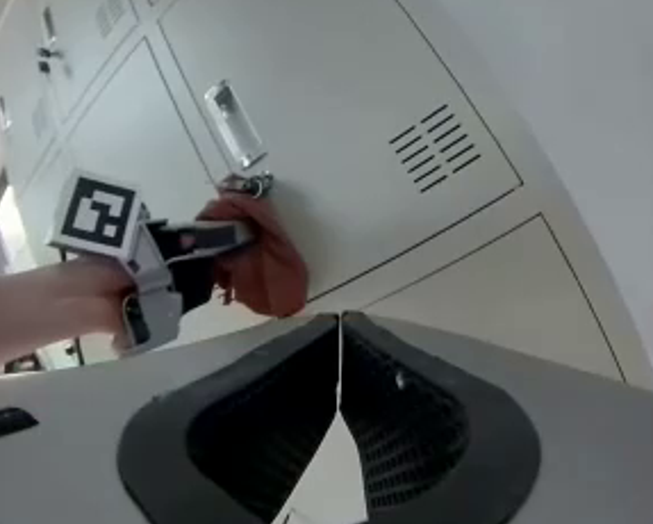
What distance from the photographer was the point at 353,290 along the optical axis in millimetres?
382

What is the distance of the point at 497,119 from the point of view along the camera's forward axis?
0.888ft

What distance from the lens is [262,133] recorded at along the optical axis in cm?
35.9

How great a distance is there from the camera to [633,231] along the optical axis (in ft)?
0.85

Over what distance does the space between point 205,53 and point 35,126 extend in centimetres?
47.5

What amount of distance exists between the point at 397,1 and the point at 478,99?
0.13m

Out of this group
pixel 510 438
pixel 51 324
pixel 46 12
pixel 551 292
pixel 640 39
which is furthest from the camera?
pixel 46 12

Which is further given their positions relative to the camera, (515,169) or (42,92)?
(42,92)

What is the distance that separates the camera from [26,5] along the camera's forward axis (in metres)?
0.47

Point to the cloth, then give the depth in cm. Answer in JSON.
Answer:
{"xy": [262, 254], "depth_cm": 36.2}

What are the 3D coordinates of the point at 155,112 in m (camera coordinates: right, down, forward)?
(-0.236, -0.189, 0.406)

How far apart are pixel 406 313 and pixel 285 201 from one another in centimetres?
17.6

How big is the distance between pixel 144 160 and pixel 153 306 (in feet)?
0.81

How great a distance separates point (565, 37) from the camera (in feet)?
1.39

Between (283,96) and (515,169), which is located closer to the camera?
(515,169)

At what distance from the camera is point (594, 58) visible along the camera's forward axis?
16.13 inches

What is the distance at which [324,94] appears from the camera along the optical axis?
0.32m

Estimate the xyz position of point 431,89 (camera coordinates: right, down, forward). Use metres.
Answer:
(0.099, -0.154, 0.282)
